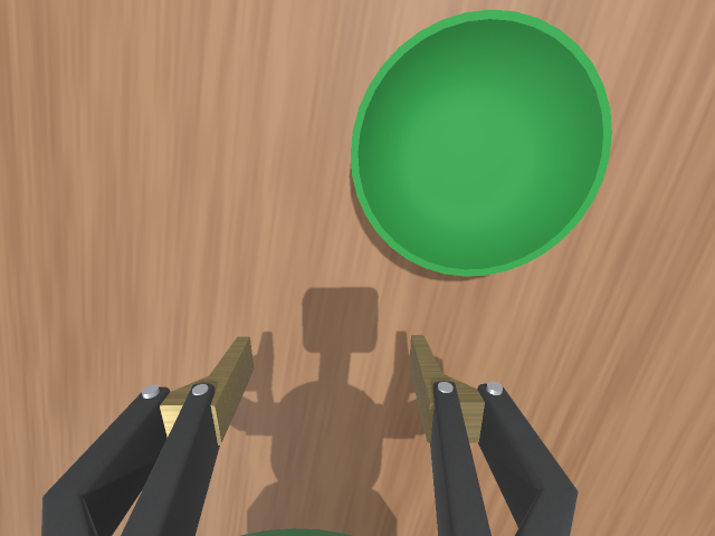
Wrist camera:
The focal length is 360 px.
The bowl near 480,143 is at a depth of 16 centimeters.
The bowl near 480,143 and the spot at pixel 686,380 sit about 16 centimeters from each other.
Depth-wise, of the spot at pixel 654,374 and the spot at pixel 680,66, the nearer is the spot at pixel 680,66.
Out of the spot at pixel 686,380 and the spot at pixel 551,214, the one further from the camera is the spot at pixel 686,380.
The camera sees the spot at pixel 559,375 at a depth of 19 centimeters.
